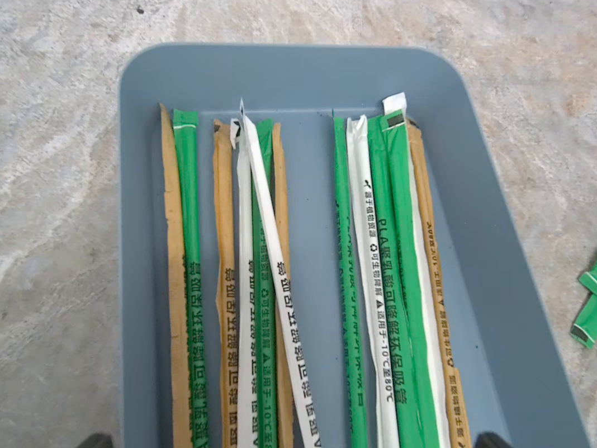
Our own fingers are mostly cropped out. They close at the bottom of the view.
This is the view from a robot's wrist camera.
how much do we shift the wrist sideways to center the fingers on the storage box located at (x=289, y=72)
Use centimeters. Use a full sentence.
Compared with the fingertips, the storage box located at (x=289, y=72) sits off to the side by 0.5 centimeters left.
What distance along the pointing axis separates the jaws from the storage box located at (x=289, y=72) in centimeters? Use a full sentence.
Depth-wise, along the approach, the storage box located at (x=289, y=72) lies in front of the fingers by 16.2 centimeters.
